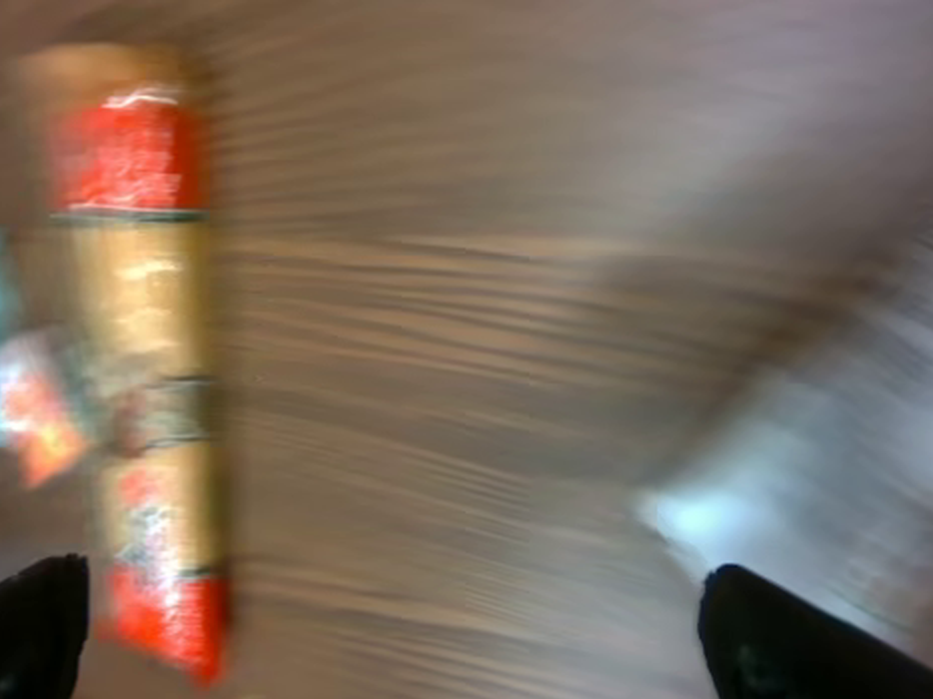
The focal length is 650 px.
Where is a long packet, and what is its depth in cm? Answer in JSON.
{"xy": [110, 90], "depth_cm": 26.3}
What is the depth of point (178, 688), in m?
0.411
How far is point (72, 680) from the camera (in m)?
0.092
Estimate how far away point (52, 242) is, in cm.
35.7
